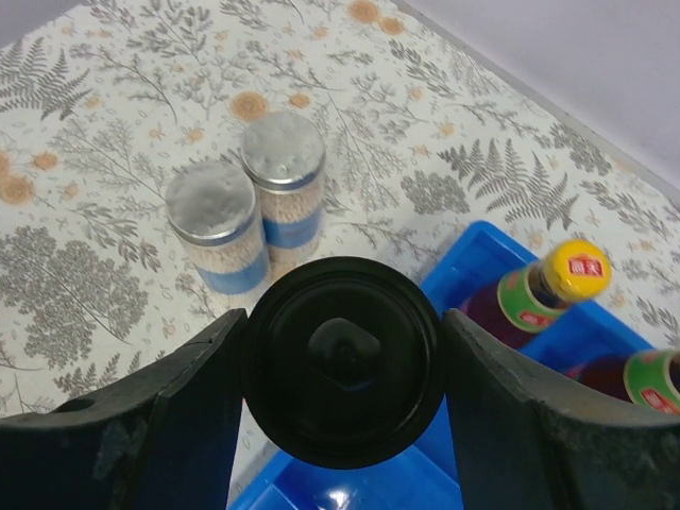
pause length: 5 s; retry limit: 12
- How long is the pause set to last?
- The pause is set to last 5 s.
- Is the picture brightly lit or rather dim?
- Rather dim and soft
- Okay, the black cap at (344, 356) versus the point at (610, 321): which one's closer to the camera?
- the black cap at (344, 356)
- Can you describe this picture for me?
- A dark gripper holds a round black object above a table with a plant-patterned cover, near two silver-topped containers and a blue bin with bottles in it.
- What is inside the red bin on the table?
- The bin is blue, and it holds bottles.
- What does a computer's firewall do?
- Filters network traffic to block unwanted connections
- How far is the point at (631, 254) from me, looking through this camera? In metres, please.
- 0.469 m
